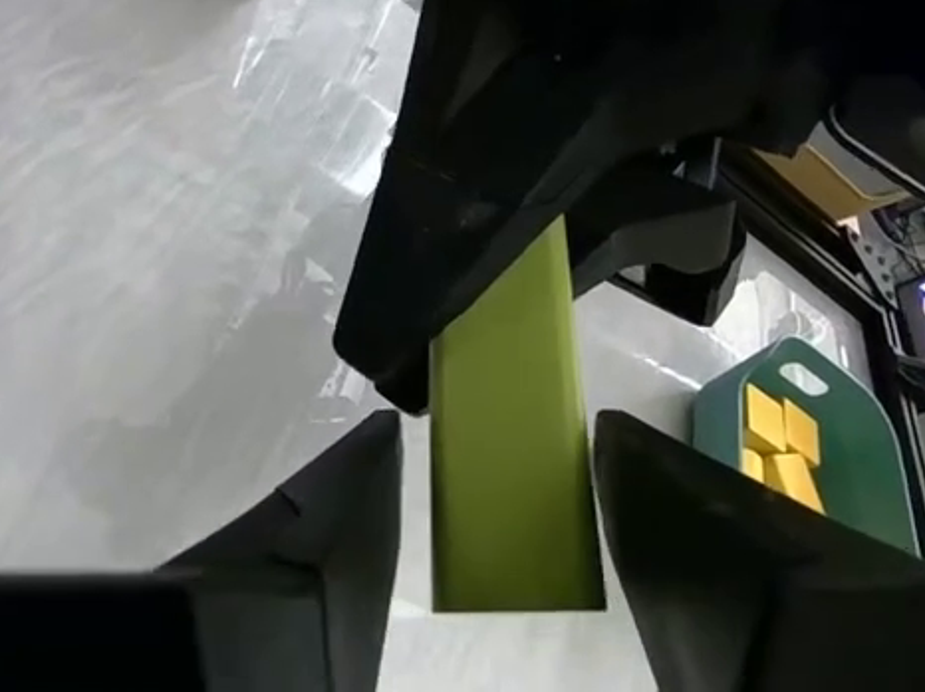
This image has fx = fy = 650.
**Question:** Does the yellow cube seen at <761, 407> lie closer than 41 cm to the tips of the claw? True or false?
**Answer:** True

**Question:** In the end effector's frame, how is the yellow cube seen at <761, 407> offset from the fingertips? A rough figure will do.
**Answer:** 0.17 m right / 0.10 m down / 0.22 m forward

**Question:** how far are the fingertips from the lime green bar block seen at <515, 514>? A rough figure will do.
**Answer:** About 0.02 m

